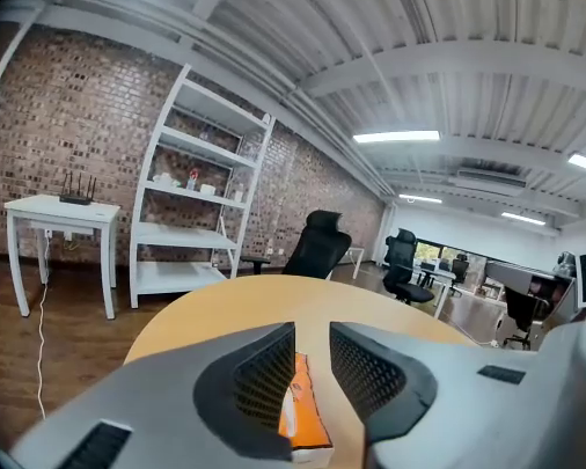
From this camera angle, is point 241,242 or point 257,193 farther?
point 257,193

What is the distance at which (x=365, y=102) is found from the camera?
2.128 m

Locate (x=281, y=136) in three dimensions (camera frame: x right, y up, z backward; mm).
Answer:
(-196, 1512, -2518)

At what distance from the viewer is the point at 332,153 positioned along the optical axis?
10.930 feet

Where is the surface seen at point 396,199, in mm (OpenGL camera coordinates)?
(3391, 1159, -5139)

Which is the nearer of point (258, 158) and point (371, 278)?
point (258, 158)

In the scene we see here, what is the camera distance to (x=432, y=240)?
4.524 m

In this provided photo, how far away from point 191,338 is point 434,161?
4.523 meters

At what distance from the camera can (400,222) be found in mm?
5308

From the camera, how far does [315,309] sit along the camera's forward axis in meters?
0.577

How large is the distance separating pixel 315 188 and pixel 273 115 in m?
1.487

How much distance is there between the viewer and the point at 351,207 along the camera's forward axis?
4361 mm

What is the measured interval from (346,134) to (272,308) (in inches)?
138.94

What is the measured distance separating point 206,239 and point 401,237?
88.75 inches

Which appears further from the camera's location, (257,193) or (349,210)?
(349,210)

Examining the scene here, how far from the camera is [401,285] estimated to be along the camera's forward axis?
1803 millimetres

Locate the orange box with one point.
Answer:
(305, 412)

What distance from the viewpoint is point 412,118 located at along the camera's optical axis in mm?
2028
